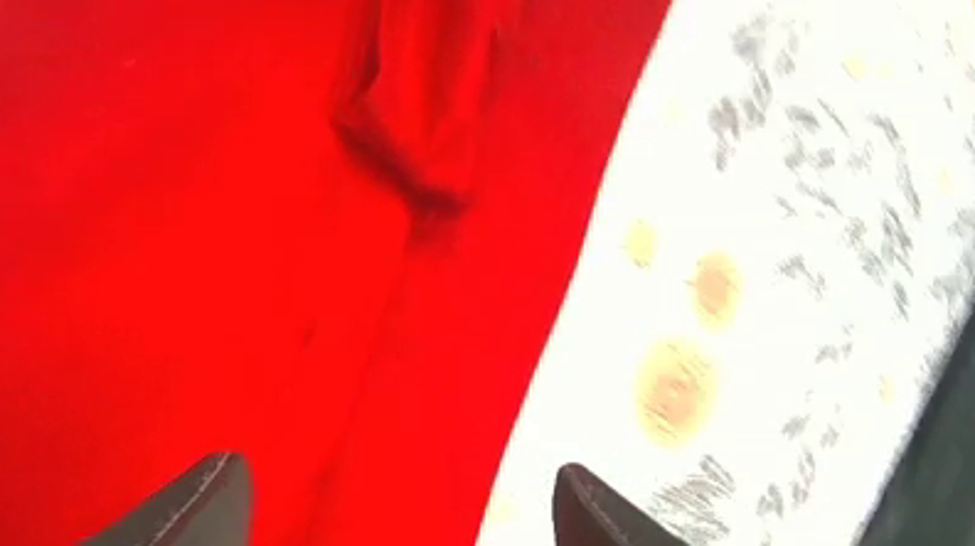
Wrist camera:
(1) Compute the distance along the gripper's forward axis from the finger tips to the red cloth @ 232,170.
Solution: 0.129m ahead.
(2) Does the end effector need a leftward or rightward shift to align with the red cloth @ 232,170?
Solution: Looks like left.
